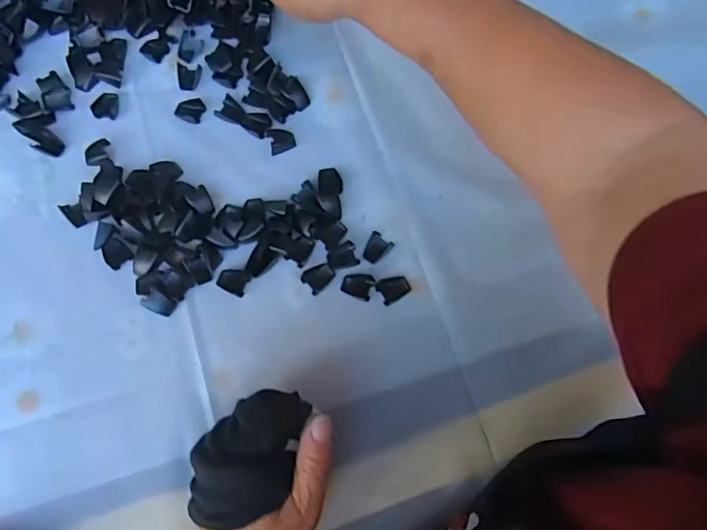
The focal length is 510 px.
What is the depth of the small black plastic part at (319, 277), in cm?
38.6
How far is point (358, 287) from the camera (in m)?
0.382
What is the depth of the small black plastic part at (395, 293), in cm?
38.3
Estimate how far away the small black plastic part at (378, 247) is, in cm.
39.0
